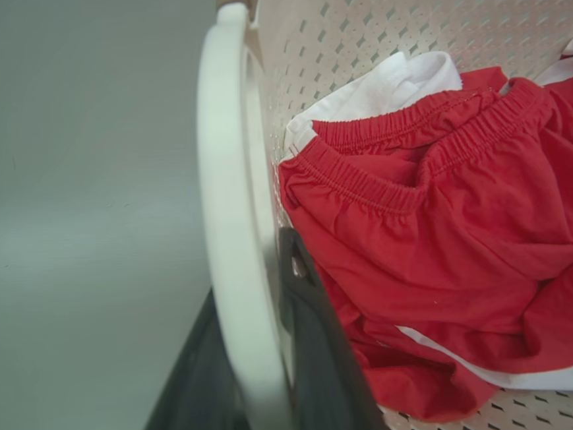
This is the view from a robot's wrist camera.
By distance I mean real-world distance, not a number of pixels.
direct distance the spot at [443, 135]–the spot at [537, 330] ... 0.11m
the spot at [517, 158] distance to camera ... 0.16m
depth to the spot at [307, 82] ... 0.17m
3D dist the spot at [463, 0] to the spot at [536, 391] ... 0.20m
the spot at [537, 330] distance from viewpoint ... 0.16m
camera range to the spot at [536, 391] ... 0.16m
